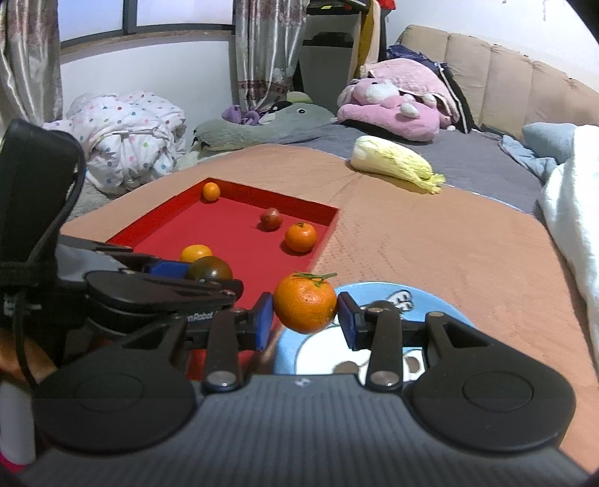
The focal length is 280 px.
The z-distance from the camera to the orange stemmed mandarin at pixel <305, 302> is 138 mm.
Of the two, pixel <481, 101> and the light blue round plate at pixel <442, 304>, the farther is pixel <481, 101>.
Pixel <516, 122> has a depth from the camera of 1291 mm.
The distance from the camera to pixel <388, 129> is 851 mm.
